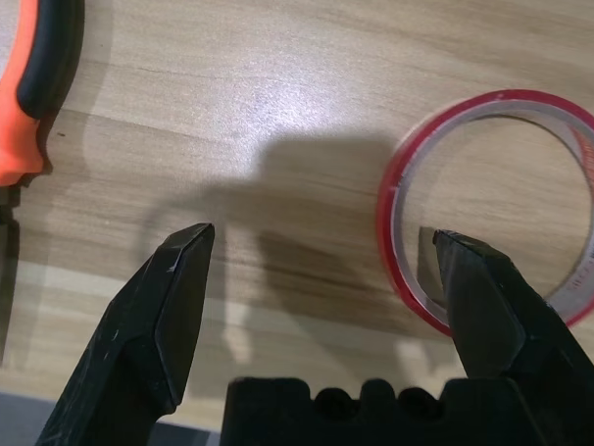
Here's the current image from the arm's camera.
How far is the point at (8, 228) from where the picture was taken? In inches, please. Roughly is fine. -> 6 in
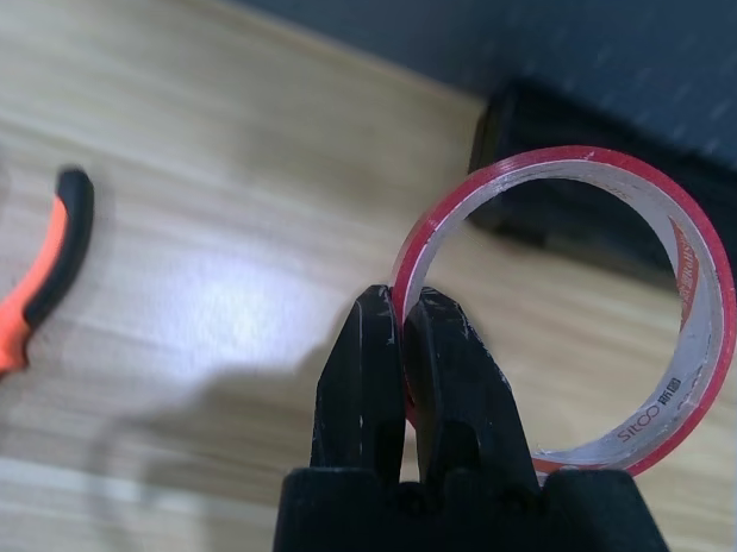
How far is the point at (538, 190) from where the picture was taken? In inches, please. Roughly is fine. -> 10 in
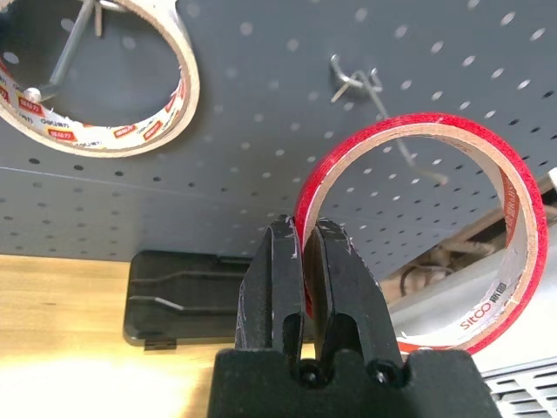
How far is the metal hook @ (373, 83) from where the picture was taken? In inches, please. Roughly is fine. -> 8 in
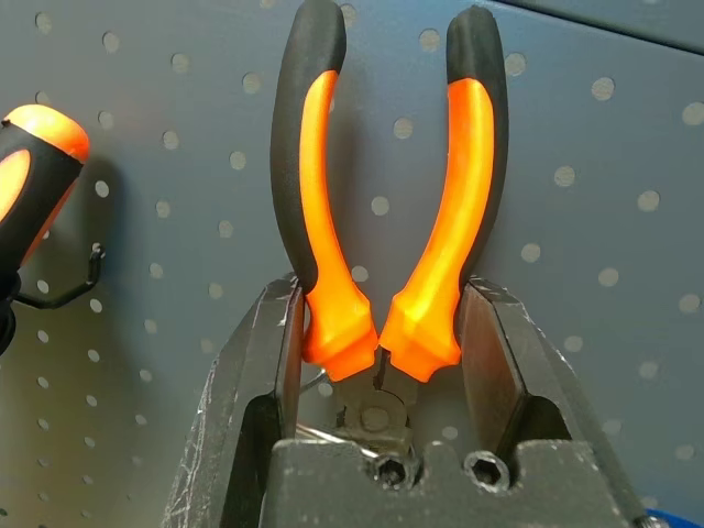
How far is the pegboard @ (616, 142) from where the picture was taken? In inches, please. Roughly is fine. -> 5 in
